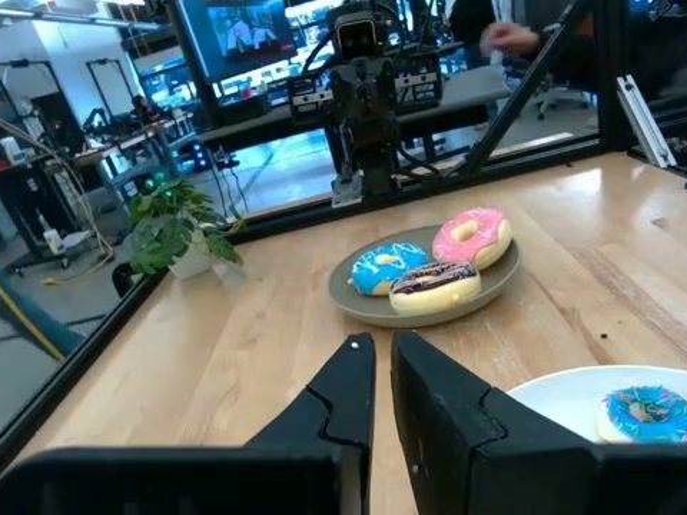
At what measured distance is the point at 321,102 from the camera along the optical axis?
0.56 m

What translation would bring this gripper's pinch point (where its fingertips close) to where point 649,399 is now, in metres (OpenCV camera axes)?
(0.165, 0.060, 0.153)

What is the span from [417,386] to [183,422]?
1.185ft

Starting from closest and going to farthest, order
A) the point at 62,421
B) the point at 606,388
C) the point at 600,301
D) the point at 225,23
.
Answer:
the point at 606,388 < the point at 600,301 < the point at 62,421 < the point at 225,23

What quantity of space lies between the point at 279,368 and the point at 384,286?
127 millimetres

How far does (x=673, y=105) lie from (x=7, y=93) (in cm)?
480.0

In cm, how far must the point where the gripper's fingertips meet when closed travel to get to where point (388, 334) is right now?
32.2

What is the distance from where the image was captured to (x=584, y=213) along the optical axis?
1.778 feet

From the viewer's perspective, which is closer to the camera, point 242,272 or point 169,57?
point 242,272

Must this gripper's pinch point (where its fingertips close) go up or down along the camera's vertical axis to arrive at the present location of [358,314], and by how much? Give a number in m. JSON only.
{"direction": "down", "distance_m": 0.032}

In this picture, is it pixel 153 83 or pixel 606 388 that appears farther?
pixel 153 83

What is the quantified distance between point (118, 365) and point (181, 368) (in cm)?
9.7

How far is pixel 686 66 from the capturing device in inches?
30.48

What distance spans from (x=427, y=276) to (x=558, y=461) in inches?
15.19

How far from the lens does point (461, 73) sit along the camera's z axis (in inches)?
48.03

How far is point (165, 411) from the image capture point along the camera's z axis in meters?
0.41

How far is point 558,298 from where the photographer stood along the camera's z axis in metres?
0.41

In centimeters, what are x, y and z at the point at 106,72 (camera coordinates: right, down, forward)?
(-220.9, -172.5, 425.5)

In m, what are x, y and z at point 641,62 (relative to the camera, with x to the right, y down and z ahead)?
(0.436, -0.286, 0.683)

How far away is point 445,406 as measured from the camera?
0.224ft

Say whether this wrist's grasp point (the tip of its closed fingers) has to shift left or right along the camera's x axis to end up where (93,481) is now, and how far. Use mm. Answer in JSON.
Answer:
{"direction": "left", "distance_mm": 27}

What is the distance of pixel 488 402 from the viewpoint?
0.07 meters

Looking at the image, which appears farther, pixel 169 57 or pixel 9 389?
pixel 169 57

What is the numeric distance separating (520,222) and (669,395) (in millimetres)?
331

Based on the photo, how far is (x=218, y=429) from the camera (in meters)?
0.37

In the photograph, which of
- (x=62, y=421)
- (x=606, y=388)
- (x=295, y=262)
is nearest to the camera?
(x=606, y=388)

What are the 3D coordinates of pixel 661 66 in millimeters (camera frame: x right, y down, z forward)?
(500, -300, 734)
